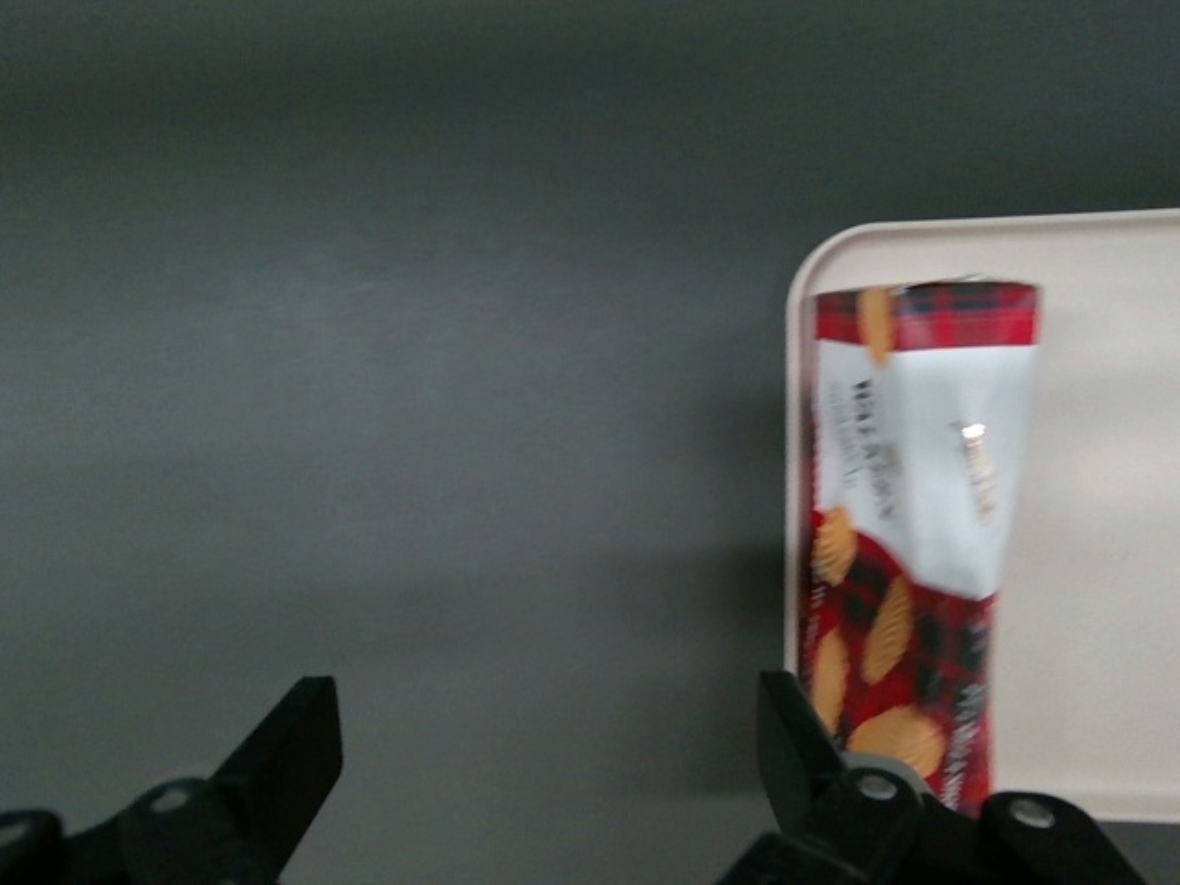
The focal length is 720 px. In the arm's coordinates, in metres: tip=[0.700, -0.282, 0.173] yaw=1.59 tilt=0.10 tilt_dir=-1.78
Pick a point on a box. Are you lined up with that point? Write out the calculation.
Box: at (913, 533)
Spot straight below the gripper: (600, 516)
Error right in the picture ≈ 0.102 m
Error up in the picture ≈ 0.019 m (measured in the arm's xy plane; from this camera angle, the point appears below the landing spot)
Picture right, in the arm's axes = (cos(yaw), sin(yaw)) = (cos(1.59), sin(1.59)) = (-0.019, 1.000)
Picture up, in the arm's axes = (-sin(yaw), cos(yaw)) = (-1.000, -0.019)
Move = error right × picture right + error up × picture up = 0.102 × (-0.019, 1.000) + 0.019 × (-1.000, -0.019) = (-0.021, 0.102) m
Goal = tip + move = (0.700, -0.282) + (-0.021, 0.102) = (0.679, -0.180) m
Distance to move = √((-0.021)² + 0.102²) = 0.104 m
Lined up (within 0.02 m)? 0.104 ≥ 0.02, so no
